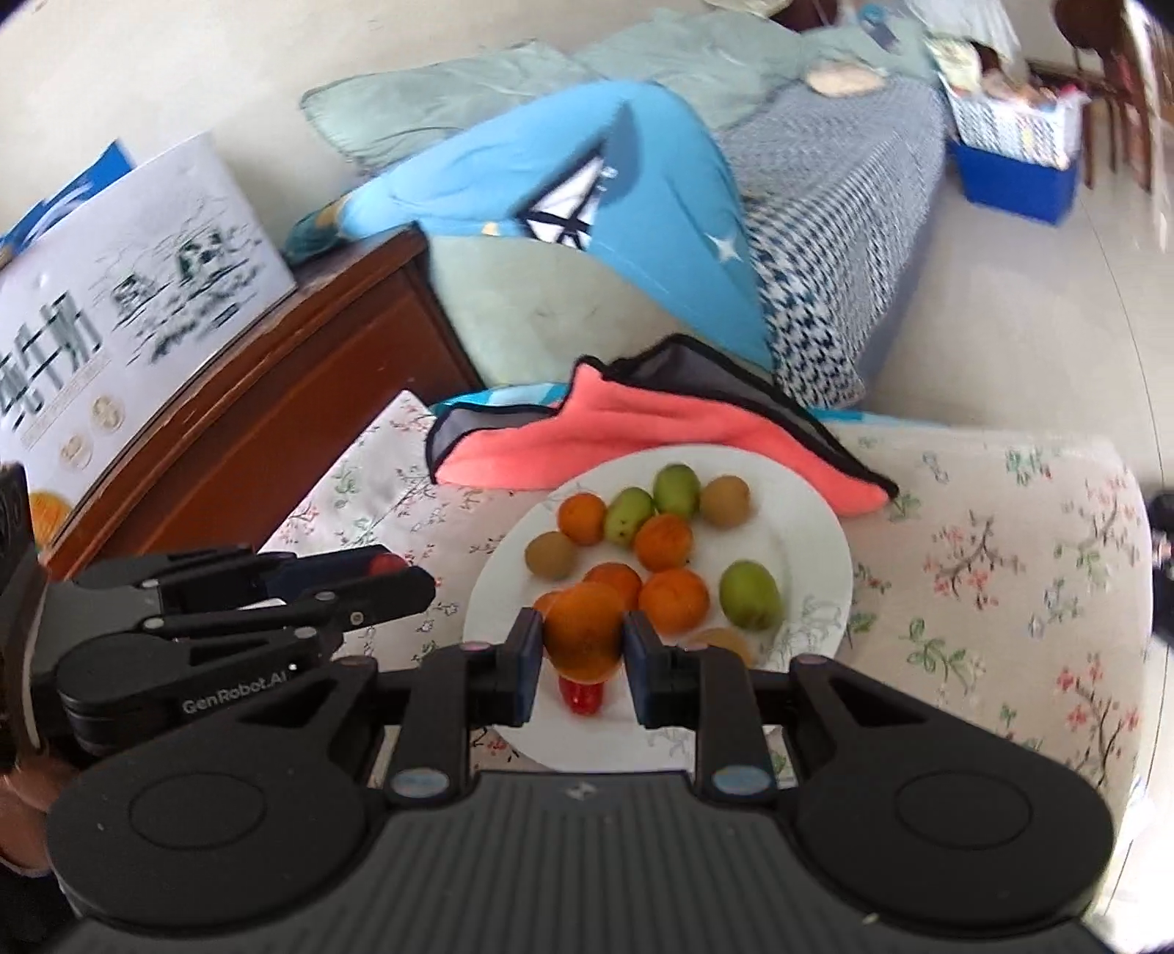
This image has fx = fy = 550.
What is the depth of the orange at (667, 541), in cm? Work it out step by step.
Real size ≈ 3.1 cm
Opposite edges: (633, 548), (693, 536)
Size in the image = √((693 − 633)² + (548 − 536)²) = 61 px
Depth = focal length × real size / size in the image = 550 × 3.1 / 61 = 28.0 cm
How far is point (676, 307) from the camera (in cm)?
35.6
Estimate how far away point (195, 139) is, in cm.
33.2
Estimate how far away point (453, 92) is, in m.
0.707
